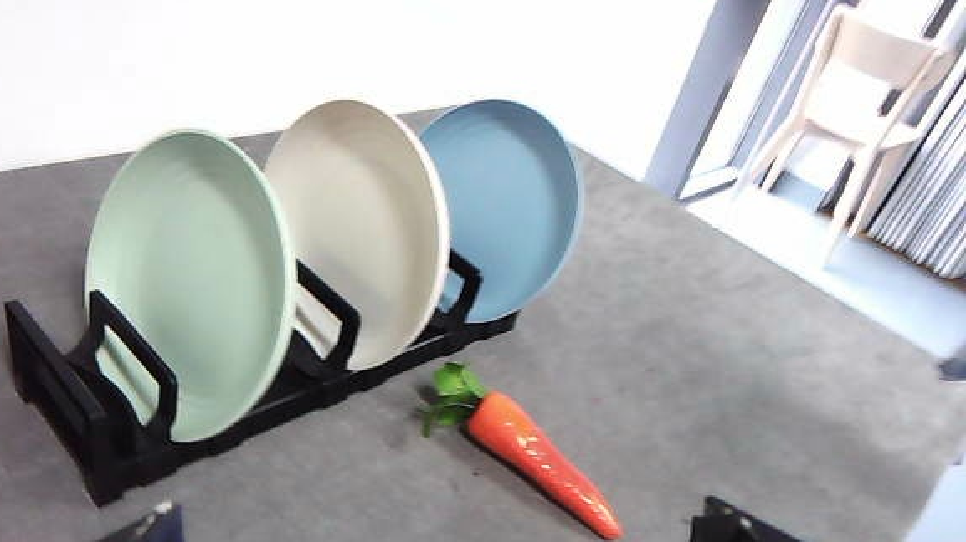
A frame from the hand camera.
[request] Name the horizontal side of the gripper, as seen in the picture, where the plate rack at x=81, y=412 is. Return JSON.
[reply] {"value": "left"}
[request] Assuming the fingertips can cover 67 cm in a straight line, is the green plate at x=198, y=278 close enough for them to reach? Return JSON.
[reply] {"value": true}
[request] Starting from the plate rack at x=81, y=412, which way in the image do you go to reach the green plate at x=198, y=278: up or down? Return JSON.
[reply] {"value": "up"}
